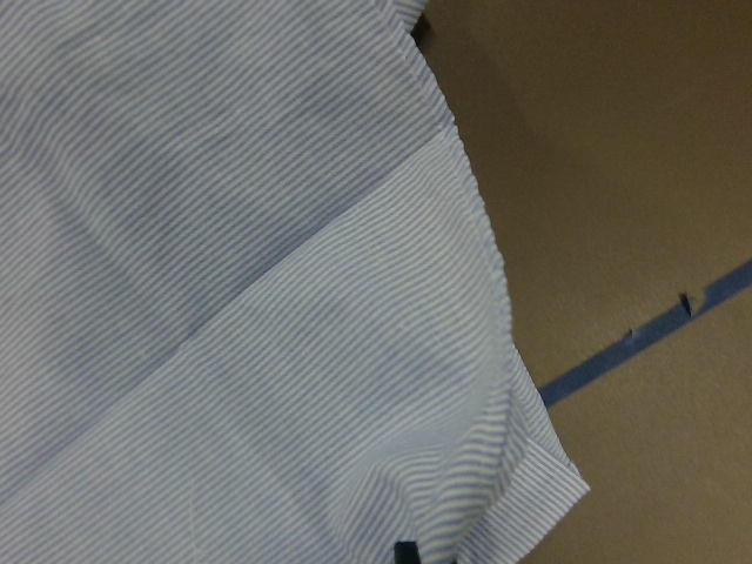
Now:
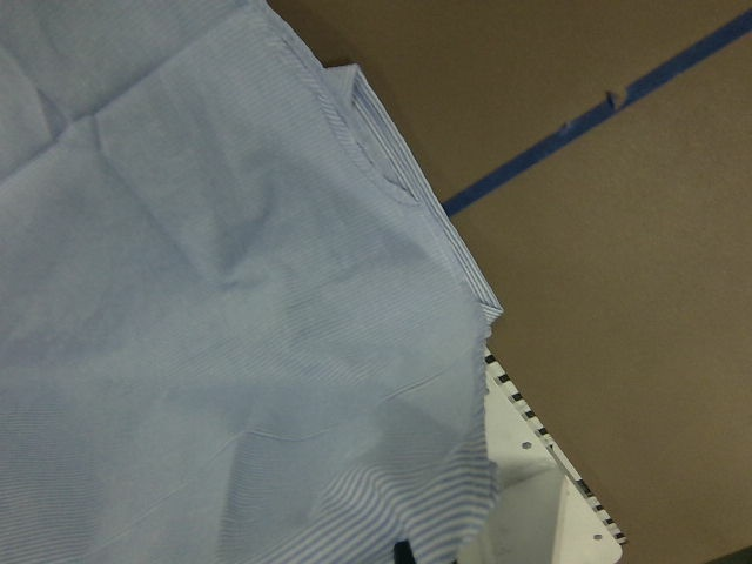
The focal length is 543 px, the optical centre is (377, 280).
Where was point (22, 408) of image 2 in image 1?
out of view
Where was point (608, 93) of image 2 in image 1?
[682, 295]
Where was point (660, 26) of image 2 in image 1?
[740, 219]
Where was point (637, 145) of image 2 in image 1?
[721, 358]
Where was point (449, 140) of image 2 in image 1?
hidden
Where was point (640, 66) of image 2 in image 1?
[720, 264]
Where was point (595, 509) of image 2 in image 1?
out of view
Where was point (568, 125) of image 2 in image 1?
[634, 332]
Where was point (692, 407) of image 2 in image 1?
out of view
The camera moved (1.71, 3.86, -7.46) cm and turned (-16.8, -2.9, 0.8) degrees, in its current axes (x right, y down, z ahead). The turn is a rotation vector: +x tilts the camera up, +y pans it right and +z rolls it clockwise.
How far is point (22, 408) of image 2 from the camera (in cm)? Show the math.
Match in image 1: out of view, so can't triangulate
Depth ≈ 33.0 cm
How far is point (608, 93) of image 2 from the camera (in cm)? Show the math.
Match in image 1: (682, 295)
Lens distortion: small
With the camera's turn undone = (682, 295) rotated by (16.8, 2.9, -0.8) degrees = (731, 125)
Shift in x = 731 - 608 = 123 px
Pixels from centre = 731 - 377 = 354 px
Depth = (focal length × move right - pixels from centre × move ahead) / shift = (543 × 1.71 - 354 × (-7.46)) / 123 = (928.53 - (-2640.84)) / 123 = 3569.37 / 123 = 29.0 cm
